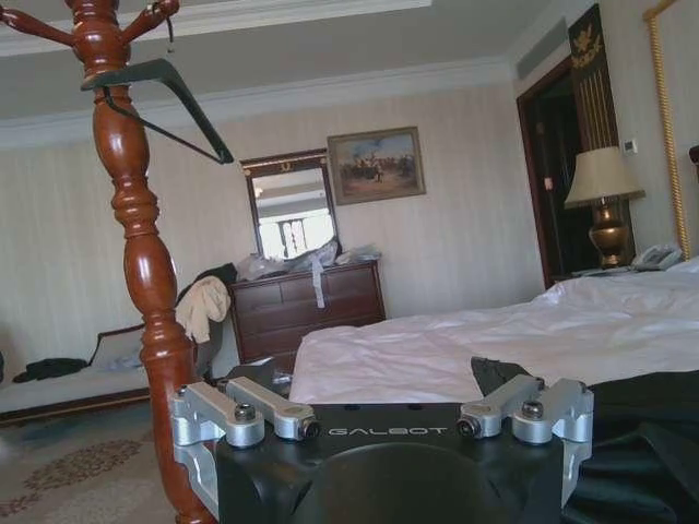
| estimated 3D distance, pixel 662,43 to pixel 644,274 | 1.5 m |
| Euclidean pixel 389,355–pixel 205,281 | 2.1 m |
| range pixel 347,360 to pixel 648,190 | 2.3 m |
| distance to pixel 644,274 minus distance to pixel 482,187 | -2.2 m |
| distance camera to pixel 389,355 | 1.3 m |
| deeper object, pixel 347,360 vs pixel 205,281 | pixel 205,281 |
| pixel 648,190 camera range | 2.6 m |
